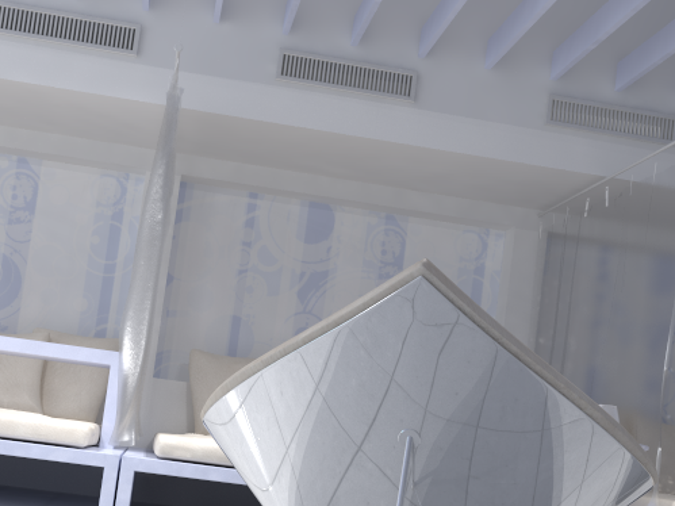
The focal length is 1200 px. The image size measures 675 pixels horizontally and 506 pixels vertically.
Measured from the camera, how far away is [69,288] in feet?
22.8

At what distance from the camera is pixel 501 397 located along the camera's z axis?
1.99m

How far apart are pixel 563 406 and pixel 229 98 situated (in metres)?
4.24

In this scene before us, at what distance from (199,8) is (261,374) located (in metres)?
4.23

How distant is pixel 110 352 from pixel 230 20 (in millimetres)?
1782

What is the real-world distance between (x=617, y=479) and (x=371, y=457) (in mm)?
442

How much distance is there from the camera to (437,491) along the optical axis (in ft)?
6.78

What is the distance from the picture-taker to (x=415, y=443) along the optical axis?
2034 mm

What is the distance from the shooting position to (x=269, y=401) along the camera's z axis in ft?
6.95

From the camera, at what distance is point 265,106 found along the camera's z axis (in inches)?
238

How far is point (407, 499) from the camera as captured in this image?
208cm

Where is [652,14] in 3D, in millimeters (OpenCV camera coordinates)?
(1647, -1242, 6435)

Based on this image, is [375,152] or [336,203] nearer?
[375,152]

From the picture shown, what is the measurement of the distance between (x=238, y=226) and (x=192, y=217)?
0.91 ft

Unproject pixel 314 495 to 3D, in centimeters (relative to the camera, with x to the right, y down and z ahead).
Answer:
(-4, 44, 214)

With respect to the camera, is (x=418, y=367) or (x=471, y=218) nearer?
(x=418, y=367)

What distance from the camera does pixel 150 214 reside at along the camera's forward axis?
16.2 ft

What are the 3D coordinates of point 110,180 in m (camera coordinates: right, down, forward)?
(-1.34, -0.42, 7.07)

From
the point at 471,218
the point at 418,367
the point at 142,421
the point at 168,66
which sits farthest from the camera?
the point at 471,218

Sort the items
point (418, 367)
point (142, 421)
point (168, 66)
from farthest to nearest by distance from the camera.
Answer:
point (142, 421) → point (168, 66) → point (418, 367)

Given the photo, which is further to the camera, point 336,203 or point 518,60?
point 336,203

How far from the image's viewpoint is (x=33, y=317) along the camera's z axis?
6.89m

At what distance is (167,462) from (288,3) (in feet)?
7.96
